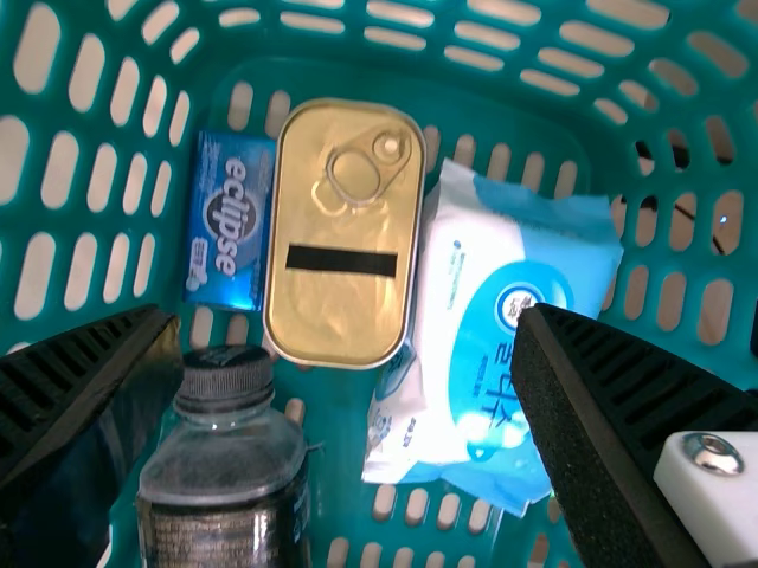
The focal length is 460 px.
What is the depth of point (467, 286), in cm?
18.5
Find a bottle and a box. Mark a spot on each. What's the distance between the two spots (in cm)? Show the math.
Bottle: at (226, 463), depth: about 17.8 cm
Box: at (230, 218), depth: about 20.0 cm
Difference in the image plane: about 9.8 cm
Depth difference = 20.0 - 17.8 = 2.2 cm
Total distance = sqrt(difference in the image plane^2 + depth difference^2) = sqrt(9.8^2 + 2.2^2) = 10.0 cm
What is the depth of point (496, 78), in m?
0.204
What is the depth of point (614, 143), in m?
0.208
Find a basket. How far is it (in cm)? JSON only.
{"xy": [357, 75], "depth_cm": 21.8}
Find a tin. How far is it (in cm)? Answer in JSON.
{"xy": [338, 314], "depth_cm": 18.3}
